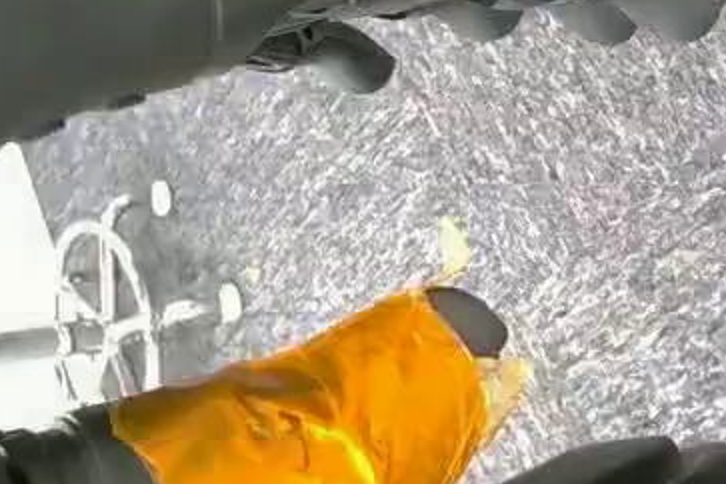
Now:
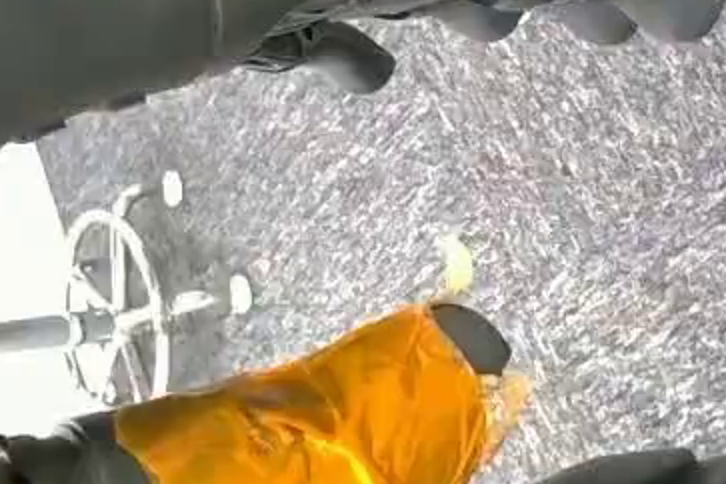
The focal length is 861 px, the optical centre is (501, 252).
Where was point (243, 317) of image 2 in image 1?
[233, 325]
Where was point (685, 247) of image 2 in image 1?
[672, 248]
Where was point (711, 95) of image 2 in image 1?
[696, 97]
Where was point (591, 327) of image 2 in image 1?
[580, 329]
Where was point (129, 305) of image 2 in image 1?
[118, 315]
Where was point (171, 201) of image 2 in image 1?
[159, 210]
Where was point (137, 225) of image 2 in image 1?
[125, 235]
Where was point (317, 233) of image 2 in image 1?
[306, 240]
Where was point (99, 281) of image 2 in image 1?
[88, 291]
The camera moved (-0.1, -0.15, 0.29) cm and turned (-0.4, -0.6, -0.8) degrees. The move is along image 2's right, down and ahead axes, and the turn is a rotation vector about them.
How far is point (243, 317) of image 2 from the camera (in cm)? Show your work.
In image 1: (233, 325)
Lens distortion: small
Corrected for the turn = (233, 325) rotated by (0.4, 0.6, 0.8) degrees = (242, 315)
Shift in y = 315 - 317 = -2 px, too small to triangulate
Estimated depth ~ 85.2 cm
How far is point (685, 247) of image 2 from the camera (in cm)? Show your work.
In image 1: (672, 248)
Lens distortion: small
Corrected for the turn = (672, 248) rotated by (0.4, 0.6, 0.8) degrees = (681, 244)
Shift in x = 681 - 685 = -4 px, too small to triangulate
Estimated depth ~ 53.6 cm
